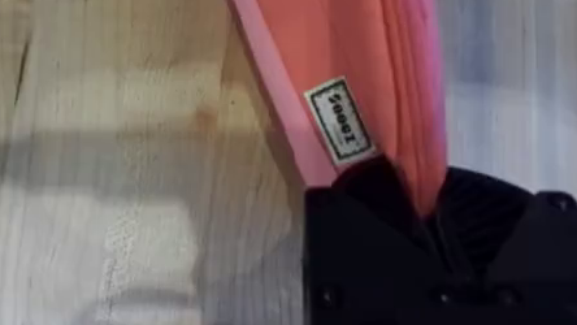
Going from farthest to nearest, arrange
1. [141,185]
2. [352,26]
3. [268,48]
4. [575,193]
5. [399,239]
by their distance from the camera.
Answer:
[575,193], [141,185], [268,48], [352,26], [399,239]

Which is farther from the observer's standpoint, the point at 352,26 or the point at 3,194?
the point at 3,194

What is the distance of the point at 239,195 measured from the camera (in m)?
0.24

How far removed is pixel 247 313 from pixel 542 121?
0.683ft

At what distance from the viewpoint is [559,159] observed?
286 mm

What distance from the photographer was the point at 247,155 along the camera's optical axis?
239 millimetres

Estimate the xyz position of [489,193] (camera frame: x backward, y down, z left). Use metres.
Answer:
(-0.167, 0.011, -0.071)

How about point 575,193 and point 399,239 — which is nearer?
point 399,239

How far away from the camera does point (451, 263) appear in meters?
0.14

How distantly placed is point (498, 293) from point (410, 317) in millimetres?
31

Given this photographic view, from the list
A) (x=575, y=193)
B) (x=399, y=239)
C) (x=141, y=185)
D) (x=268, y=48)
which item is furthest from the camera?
(x=575, y=193)

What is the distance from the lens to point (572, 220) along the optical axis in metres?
0.15

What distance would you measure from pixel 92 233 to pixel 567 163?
27.0 cm

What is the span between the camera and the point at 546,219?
15.2cm

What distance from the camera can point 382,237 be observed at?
0.14m

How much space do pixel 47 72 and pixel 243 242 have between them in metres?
0.12

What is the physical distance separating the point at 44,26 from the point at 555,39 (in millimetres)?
296

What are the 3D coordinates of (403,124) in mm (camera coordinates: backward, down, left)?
(-170, -14, -42)

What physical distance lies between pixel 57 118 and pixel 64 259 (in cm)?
6.3

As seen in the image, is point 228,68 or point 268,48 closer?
point 268,48

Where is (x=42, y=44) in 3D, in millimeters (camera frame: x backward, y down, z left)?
(-221, -55, 115)

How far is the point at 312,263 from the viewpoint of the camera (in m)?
0.14

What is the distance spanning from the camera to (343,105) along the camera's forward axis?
191mm
